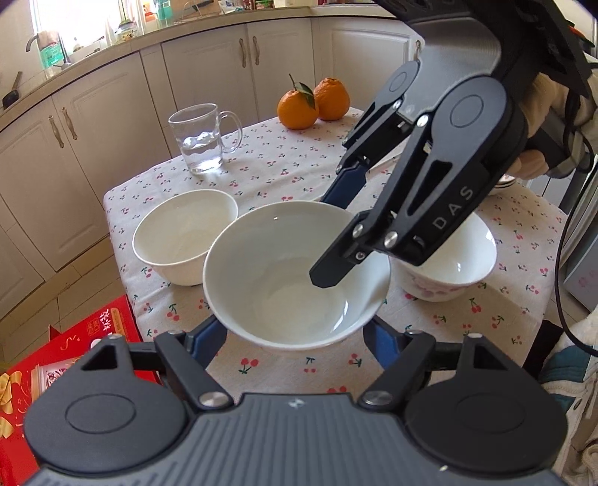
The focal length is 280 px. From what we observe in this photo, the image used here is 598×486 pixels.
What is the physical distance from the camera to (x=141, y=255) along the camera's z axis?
0.763 ft

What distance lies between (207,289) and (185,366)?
73 millimetres

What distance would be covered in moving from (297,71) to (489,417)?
1493 mm

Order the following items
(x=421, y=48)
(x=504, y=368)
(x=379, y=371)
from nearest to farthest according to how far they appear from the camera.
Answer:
(x=504, y=368) < (x=379, y=371) < (x=421, y=48)

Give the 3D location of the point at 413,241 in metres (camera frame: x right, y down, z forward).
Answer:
(0.043, -0.004, 0.097)

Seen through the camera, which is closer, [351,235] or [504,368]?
[504,368]

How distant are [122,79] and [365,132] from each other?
1.05m

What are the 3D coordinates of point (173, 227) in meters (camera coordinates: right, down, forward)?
(-0.134, -0.026, 0.282)

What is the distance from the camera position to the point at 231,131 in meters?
1.18

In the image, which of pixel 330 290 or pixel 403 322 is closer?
pixel 330 290

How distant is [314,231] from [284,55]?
1.29 metres

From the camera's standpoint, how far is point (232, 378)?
20.2cm

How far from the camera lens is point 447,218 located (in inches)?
3.50

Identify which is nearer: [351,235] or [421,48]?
[351,235]

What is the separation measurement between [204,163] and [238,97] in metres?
0.90

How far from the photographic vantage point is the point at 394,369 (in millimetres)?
73

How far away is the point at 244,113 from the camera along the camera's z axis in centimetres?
117.6

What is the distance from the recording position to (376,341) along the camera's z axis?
0.411ft

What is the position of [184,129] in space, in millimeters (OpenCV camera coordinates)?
(-162, -177, 353)

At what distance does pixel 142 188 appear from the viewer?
0.41 m

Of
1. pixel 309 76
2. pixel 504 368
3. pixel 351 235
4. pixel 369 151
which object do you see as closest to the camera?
pixel 504 368

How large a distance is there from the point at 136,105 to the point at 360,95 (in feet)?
3.23

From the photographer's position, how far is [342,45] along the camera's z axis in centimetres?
102.7
